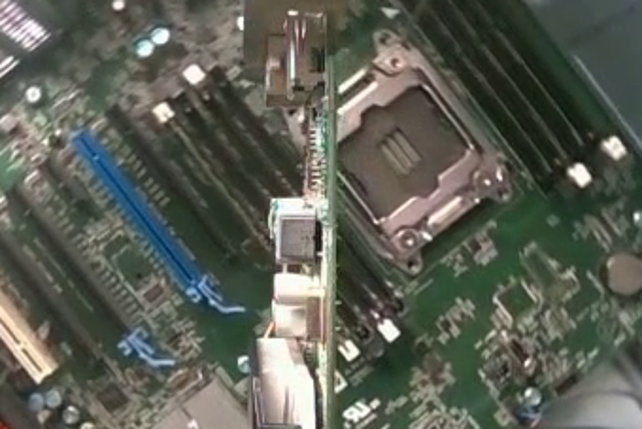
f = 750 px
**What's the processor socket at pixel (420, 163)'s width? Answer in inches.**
2.8 in

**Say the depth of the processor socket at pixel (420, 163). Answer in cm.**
Somewhere near 35.5 cm.

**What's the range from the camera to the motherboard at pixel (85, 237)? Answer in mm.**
Depth: 359 mm.

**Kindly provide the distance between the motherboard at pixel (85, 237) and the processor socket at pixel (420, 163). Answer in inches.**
Around 6.5 in, point to point.

